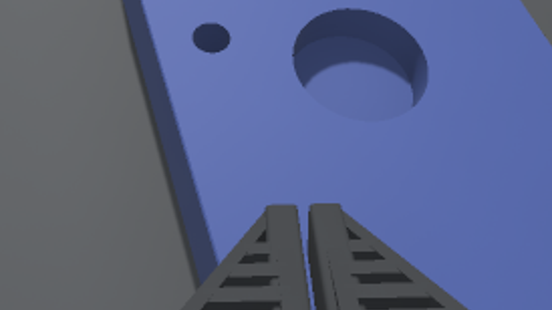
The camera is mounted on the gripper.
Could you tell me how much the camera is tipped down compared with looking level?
62°
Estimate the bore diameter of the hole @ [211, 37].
0.01 metres
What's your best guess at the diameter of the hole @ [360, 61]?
0.04 metres
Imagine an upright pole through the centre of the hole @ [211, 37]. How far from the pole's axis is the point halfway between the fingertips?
0.06 metres
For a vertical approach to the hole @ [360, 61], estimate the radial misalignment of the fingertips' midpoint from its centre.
0.06 metres
